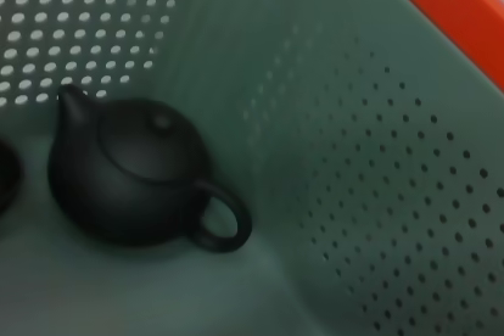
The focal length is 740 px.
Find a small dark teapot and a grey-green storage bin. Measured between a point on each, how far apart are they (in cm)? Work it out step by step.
Small dark teapot: pixel (129, 162), depth ≈ 34.9 cm
Grey-green storage bin: pixel (430, 223), depth ≈ 32.2 cm
Gap in the image plane ≈ 13.9 cm
Depth gap = 34.9 − 32.2 = 2.7 cm
Straight-line distance = √(gap in the image plane² + depth gap²) = √(13.9² + 2.7²) = 14.2 cm
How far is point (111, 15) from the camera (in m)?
0.36
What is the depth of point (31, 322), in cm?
32.2
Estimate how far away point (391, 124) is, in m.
0.33
